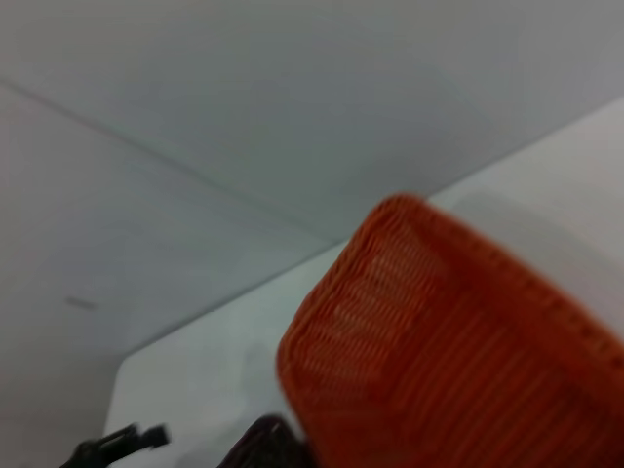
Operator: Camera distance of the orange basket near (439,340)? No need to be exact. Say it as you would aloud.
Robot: fifty-four centimetres
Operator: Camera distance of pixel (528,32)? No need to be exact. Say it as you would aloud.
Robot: forty-five centimetres
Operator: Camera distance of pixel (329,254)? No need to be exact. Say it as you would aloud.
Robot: sixty-eight centimetres
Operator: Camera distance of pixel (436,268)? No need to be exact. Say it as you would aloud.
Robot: fifty-four centimetres
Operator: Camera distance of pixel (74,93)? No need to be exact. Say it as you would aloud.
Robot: forty-eight centimetres
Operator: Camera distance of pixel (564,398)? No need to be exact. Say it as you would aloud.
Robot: forty-three centimetres
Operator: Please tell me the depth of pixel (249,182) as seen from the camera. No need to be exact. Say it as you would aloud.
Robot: fifty-eight centimetres
